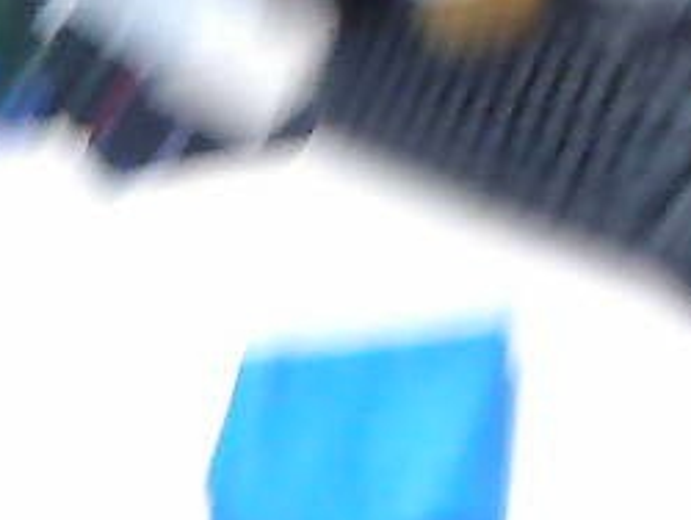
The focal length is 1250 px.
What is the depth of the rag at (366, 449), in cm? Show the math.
Real size: about 14.7 cm
Endpoints: (216, 449), (509, 449)
Size in pixels = 509 - 216 = 293 px
Depth = focal length * real size / size in pixels = 1250 * 14.7 / 293 = 62.7 cm
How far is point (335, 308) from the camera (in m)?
0.705
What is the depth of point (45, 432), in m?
0.654
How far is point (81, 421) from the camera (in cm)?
65.6
